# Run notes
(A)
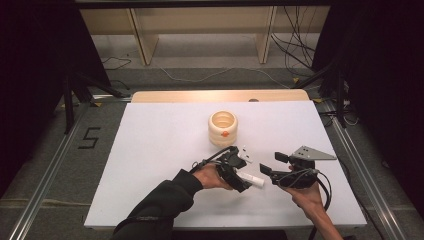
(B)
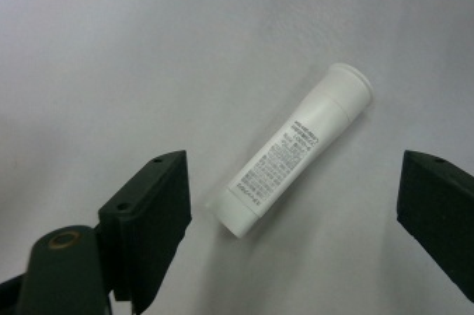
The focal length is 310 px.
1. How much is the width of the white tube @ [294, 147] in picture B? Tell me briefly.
2.0 centimeters
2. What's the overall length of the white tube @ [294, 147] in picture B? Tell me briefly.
Estimated 9.3 centimeters.
